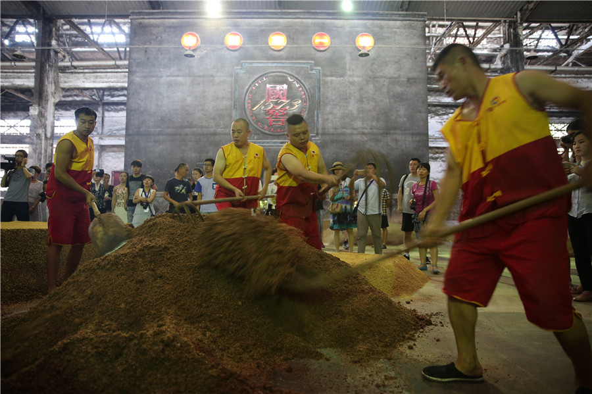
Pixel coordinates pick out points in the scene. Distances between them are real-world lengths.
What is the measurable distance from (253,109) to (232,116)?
63cm

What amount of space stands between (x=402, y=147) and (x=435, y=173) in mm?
5392

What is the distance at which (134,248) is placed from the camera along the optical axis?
224 centimetres

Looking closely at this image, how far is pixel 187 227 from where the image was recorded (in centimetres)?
266

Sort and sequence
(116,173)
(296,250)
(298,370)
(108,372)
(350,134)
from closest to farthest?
(108,372) → (298,370) → (296,250) → (350,134) → (116,173)

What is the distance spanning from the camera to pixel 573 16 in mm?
11016

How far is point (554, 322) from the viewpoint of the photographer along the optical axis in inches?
56.9

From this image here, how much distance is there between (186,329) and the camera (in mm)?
1750

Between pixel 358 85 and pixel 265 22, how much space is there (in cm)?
320

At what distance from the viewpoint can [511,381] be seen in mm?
1729

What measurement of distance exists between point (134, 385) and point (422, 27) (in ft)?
36.4

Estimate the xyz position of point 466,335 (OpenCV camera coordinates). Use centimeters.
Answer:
(83, 68, 169)

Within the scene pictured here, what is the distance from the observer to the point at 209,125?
31.9 ft

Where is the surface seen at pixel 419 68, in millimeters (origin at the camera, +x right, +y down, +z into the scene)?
(3537, -3659, 9867)

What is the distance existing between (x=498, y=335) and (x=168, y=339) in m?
2.22

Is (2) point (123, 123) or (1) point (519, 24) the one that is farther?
(2) point (123, 123)

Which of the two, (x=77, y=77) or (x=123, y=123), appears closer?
(x=77, y=77)

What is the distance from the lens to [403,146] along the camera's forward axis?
31.7ft

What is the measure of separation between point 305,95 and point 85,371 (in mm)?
8966

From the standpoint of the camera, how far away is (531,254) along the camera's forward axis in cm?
149

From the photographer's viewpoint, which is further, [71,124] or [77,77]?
[71,124]

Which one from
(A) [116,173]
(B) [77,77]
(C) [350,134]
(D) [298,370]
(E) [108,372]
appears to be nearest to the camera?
(E) [108,372]

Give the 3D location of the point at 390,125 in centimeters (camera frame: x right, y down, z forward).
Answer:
(265, -199, 970)
